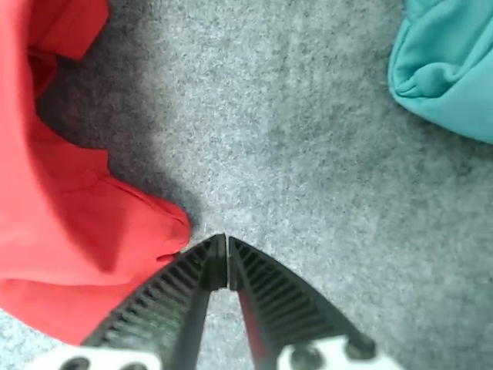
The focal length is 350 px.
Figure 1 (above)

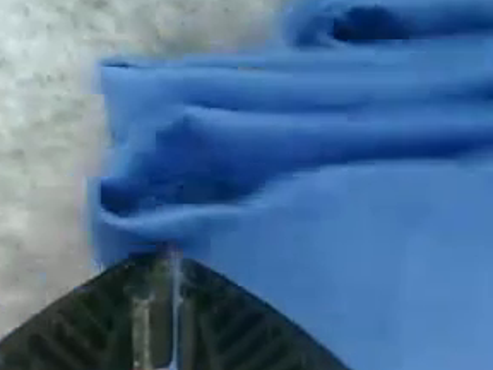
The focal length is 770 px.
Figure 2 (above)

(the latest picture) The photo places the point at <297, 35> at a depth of 130 mm.
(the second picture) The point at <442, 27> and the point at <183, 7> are 45 mm apart.
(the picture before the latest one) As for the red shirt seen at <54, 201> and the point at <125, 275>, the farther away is the point at <125, 275>.
